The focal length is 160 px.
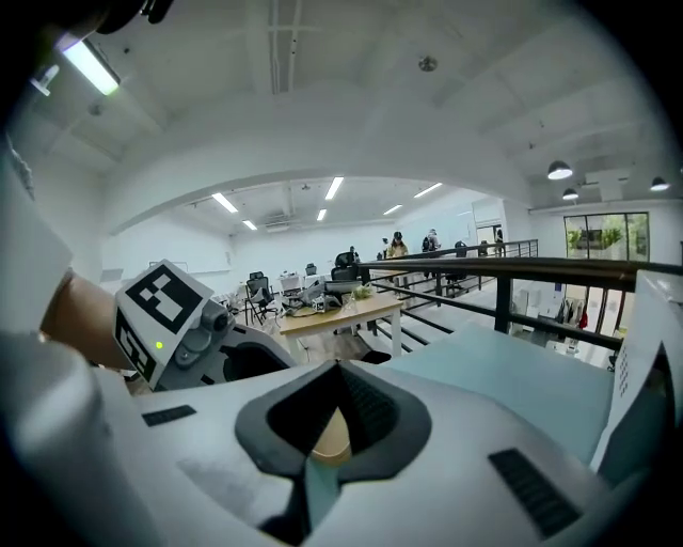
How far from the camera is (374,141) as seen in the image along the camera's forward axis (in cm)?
172.1

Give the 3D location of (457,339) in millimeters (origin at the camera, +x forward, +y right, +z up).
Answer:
(494, 420, -217)

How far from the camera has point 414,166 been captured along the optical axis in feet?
6.29

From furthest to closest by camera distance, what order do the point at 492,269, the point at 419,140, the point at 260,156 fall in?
the point at 419,140, the point at 260,156, the point at 492,269

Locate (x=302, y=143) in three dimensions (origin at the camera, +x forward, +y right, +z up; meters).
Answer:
(1.532, -0.453, 1.580)

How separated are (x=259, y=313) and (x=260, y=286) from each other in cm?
79.6

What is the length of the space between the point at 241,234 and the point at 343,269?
179.34 inches

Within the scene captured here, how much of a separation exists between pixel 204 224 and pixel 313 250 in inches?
142.27

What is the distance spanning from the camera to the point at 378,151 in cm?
176.1

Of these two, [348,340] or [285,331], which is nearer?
[285,331]

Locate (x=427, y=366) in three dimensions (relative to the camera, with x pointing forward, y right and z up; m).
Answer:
(0.406, 0.251, -0.256)

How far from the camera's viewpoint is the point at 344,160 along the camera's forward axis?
168.4 cm

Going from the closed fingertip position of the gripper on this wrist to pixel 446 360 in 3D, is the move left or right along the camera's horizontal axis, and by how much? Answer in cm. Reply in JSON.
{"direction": "right", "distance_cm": 32.3}

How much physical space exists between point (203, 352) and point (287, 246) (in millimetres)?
5454

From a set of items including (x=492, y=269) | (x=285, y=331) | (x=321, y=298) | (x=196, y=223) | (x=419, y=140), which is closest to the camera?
(x=492, y=269)

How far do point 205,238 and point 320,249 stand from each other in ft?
12.26

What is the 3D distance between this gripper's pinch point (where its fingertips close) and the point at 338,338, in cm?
238.5

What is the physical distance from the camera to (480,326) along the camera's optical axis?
523 mm

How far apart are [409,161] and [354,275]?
1.80 m

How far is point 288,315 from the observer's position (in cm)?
113.2

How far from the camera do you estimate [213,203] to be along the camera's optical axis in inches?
138.63

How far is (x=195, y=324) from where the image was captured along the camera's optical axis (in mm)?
112

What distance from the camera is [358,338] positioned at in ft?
7.42

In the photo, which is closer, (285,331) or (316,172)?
(285,331)

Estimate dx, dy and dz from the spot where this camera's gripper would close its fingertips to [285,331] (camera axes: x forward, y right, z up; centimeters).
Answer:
(76.8, -31.3, -24.7)

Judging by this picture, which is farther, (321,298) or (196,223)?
(196,223)

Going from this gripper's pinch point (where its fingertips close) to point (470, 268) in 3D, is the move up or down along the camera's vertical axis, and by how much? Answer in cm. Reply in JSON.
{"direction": "up", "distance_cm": 10.2}
